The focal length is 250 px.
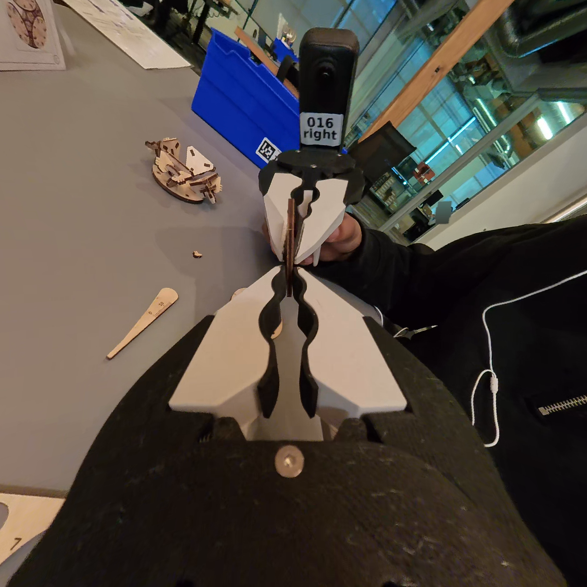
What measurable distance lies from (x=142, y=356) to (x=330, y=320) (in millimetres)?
111

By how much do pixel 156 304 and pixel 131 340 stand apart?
1.12 inches

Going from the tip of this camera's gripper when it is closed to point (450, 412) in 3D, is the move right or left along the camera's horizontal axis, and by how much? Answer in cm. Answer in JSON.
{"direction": "right", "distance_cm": 4.0}

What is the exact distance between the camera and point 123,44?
1.187 feet

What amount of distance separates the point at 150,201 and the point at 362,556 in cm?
25.1

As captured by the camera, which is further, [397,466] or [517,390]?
[517,390]

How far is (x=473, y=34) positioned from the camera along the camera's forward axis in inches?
77.73

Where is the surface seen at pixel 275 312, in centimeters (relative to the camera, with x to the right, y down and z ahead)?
(-0.7, 0.8, 10.3)

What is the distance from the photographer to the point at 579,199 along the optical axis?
228.0 cm

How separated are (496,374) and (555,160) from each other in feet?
10.852

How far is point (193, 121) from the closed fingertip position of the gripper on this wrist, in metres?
0.357

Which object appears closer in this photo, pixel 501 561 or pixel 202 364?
pixel 501 561

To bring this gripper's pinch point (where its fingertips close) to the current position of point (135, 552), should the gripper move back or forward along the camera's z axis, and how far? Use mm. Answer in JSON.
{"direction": "back", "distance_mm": 114}

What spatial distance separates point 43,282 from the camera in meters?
0.128

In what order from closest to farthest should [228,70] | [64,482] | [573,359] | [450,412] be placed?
[450,412], [64,482], [573,359], [228,70]

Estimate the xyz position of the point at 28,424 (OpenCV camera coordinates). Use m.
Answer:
(-0.104, 0.052, 0.097)

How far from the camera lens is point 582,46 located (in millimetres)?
2519

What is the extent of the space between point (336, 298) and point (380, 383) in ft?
0.142

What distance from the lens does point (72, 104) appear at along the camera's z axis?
22.1cm

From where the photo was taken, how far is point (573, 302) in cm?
23.6

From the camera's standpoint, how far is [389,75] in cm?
458.8

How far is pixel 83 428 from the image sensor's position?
0.106 metres

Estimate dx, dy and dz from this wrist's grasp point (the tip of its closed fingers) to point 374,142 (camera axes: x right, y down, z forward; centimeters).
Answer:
(72.4, -134.2, 206.1)

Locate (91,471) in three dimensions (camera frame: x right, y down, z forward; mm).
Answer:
(-42, 37, 52)

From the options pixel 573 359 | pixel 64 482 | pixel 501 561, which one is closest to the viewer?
pixel 501 561

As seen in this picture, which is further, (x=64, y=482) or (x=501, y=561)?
(x=64, y=482)
